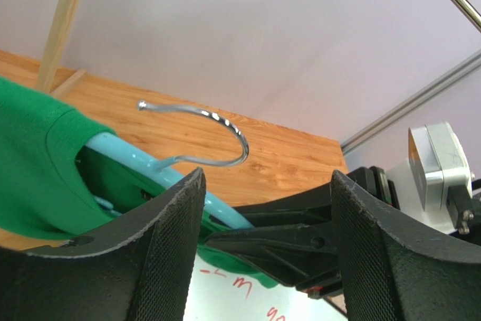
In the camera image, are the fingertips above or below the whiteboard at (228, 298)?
above
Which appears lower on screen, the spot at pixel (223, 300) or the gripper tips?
the spot at pixel (223, 300)
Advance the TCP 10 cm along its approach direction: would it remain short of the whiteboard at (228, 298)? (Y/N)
N
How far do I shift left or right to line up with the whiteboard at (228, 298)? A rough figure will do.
6 cm to the left
